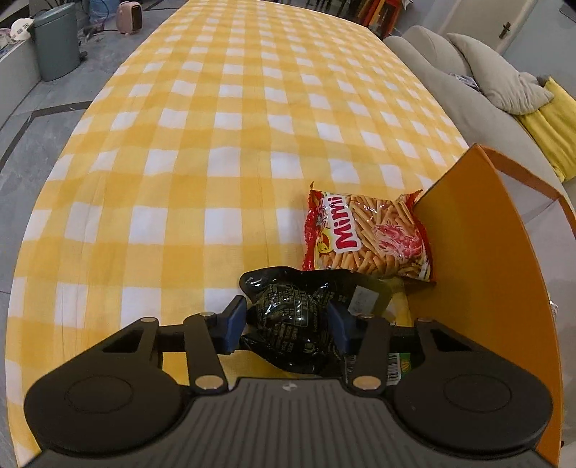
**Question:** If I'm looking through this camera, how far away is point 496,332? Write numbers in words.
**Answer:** four inches

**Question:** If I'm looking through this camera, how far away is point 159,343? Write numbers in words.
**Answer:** three inches

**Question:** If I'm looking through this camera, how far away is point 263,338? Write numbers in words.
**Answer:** five inches

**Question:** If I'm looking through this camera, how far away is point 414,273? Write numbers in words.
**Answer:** seven inches

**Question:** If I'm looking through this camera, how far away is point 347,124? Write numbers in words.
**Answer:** eleven inches

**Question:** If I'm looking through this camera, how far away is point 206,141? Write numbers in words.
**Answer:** nine inches

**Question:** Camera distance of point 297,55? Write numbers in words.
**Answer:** fourteen inches

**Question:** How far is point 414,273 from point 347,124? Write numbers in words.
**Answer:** eight inches

